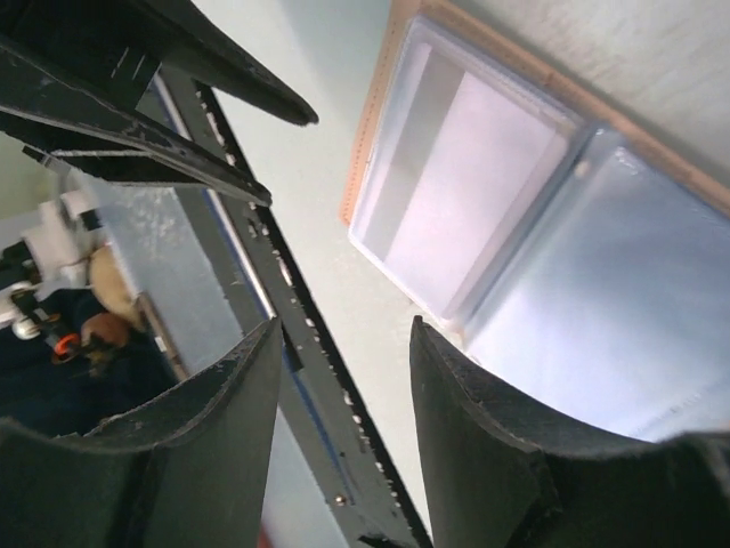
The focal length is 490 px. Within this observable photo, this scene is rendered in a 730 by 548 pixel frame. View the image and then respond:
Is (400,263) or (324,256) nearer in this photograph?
(400,263)

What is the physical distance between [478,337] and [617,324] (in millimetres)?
53

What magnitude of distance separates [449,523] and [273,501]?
0.524m

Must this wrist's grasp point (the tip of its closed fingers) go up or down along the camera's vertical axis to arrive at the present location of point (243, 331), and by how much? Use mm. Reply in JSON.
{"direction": "down", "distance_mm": 30}

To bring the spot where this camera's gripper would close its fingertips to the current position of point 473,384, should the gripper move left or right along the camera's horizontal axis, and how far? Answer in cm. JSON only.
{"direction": "right", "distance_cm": 2.7}

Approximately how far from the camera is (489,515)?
0.221ft

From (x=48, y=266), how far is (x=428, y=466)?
101.5 centimetres

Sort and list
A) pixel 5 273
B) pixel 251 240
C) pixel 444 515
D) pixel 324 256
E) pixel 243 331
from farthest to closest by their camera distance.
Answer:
pixel 5 273, pixel 243 331, pixel 251 240, pixel 324 256, pixel 444 515

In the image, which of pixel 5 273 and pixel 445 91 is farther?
pixel 5 273

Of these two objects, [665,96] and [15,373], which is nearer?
[665,96]

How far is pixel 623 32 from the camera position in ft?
0.384

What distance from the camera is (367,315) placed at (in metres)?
0.253

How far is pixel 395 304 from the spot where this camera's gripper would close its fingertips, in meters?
0.086

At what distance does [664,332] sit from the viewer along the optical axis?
128mm

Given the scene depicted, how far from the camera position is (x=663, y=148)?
0.118m

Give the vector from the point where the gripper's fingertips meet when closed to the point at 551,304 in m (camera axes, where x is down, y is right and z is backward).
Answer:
(-0.008, 0.063, -0.002)

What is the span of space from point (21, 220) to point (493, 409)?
2.065 metres

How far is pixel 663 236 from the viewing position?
0.119 metres

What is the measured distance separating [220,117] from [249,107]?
0.039 metres

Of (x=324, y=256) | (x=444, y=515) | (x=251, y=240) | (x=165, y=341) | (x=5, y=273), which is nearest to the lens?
(x=444, y=515)

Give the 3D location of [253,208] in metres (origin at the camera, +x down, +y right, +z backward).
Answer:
(-0.041, -0.070, -0.305)

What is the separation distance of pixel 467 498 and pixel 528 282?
9.0 centimetres

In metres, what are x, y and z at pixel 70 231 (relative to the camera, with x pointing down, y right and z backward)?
(-0.082, -0.565, -0.917)

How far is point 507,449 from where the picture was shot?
0.061 metres

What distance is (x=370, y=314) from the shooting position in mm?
251

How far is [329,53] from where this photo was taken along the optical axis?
19.9cm

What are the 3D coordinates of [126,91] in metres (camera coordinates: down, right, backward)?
(-0.069, -0.091, -0.184)
